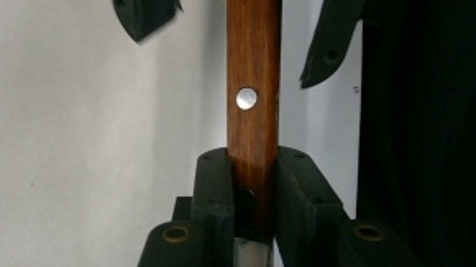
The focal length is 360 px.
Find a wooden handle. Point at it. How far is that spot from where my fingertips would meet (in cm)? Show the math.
Where the fingertips would meet: pixel (251, 176), depth ≈ 11.4 cm
Wooden handle: pixel (256, 156), depth ≈ 8.6 cm
Ahead = object depth - fingertip depth = 8.6 - 11.4 = -2.8 cm
Right of the fingertips ≈ -0.1 cm
Down from the fingertips ≈ -0.7 cm
Straight-line distance = sqrt(ahead^2 + right^2 + down^2) = sqrt((-2.8)^2 + (-0.1)^2 + (-0.7)^2) = 2.9 cm
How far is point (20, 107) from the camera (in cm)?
16.0
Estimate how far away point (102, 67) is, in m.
0.160
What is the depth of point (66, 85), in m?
0.160
